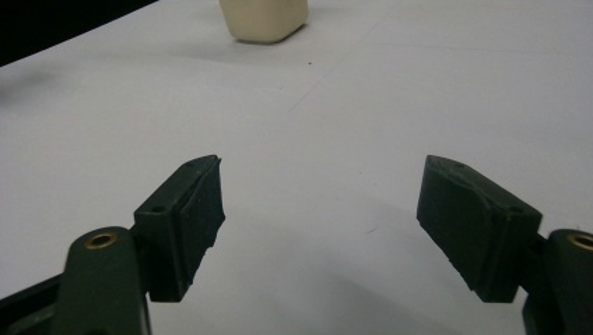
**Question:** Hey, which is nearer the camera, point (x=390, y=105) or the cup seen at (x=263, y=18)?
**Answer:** Depth-wise, of point (x=390, y=105) and the cup seen at (x=263, y=18), the nearer is point (x=390, y=105).

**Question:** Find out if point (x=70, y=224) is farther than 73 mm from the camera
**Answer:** yes

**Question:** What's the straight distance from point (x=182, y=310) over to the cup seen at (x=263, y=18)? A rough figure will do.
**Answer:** The estimated distance from the cup seen at (x=263, y=18) to point (x=182, y=310) is 286 mm.

